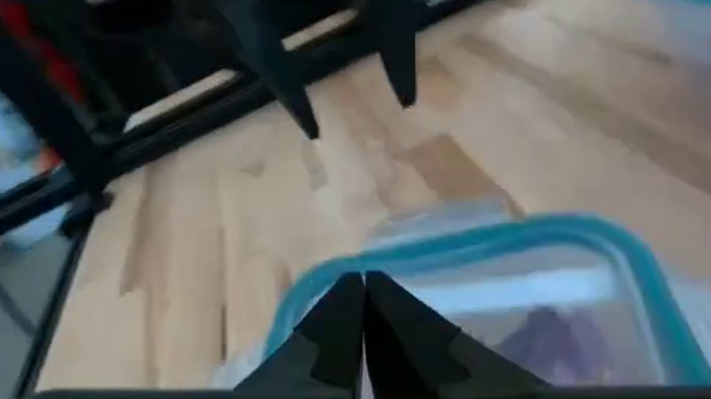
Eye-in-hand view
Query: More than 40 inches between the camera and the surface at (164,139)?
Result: Nope
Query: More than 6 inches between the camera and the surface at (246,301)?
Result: Yep
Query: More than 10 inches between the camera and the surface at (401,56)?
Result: Nope
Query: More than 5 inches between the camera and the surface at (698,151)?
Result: Yep
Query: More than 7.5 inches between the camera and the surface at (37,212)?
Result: Yep
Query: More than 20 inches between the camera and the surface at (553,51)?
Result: Nope
